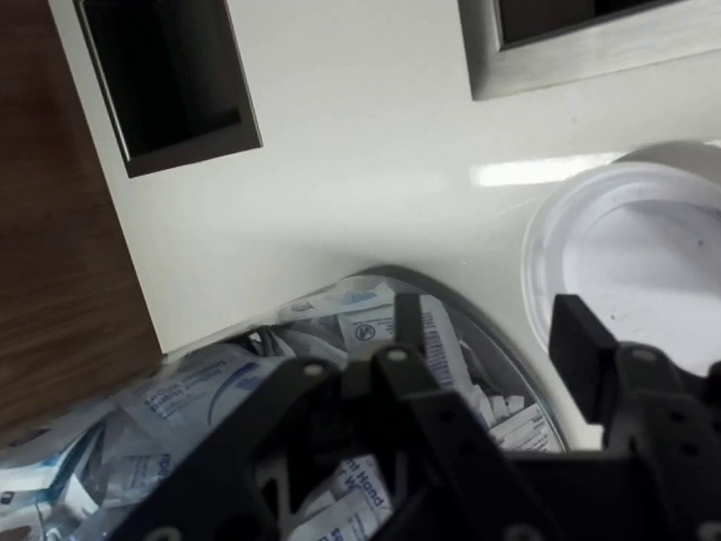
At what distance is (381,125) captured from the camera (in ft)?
0.917

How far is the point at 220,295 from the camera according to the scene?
0.519 meters

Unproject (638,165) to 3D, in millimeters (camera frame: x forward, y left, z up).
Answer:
(189, -97, 37)

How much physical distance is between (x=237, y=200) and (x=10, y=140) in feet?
1.181

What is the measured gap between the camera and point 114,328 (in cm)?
69.8

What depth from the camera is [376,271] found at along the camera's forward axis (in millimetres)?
321

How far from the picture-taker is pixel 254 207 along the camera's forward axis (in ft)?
1.352

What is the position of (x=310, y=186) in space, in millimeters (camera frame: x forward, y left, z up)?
(346, 31, 52)

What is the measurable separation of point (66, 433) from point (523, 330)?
0.626 feet

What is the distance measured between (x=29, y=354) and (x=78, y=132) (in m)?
0.262

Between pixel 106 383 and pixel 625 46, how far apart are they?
2.265 ft

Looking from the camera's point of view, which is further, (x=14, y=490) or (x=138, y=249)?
(x=138, y=249)

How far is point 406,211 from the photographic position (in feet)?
0.938

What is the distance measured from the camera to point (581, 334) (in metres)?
0.139

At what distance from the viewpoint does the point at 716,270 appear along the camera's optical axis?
0.179 metres

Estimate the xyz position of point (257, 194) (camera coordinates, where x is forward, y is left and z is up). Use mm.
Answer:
(402, 74, 55)

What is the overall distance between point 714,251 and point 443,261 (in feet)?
0.407

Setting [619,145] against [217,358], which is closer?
[619,145]

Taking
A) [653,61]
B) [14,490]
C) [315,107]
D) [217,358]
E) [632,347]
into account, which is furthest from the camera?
[315,107]

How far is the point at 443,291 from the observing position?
282mm

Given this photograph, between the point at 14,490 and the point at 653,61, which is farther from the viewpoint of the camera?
the point at 14,490

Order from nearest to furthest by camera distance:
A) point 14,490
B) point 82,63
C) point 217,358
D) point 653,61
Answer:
point 653,61 < point 14,490 < point 217,358 < point 82,63

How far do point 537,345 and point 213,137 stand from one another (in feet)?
0.956
